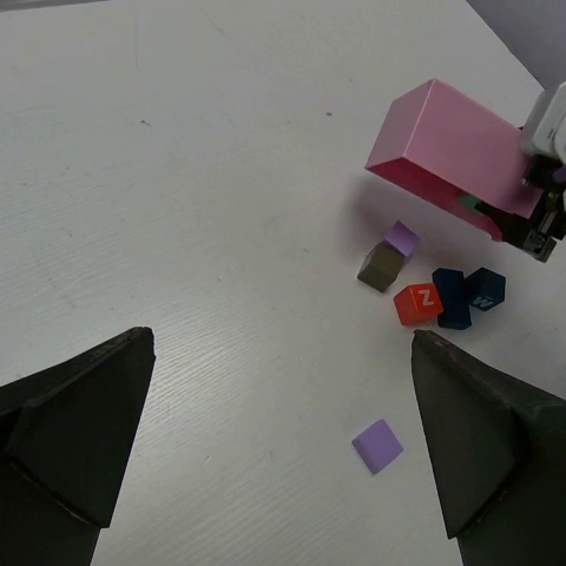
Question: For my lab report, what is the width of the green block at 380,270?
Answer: Roughly 1.3 inches.

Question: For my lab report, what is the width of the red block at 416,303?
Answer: Roughly 1.5 inches.

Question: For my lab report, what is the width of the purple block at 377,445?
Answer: Roughly 1.3 inches.

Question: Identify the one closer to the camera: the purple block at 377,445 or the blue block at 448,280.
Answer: The purple block.

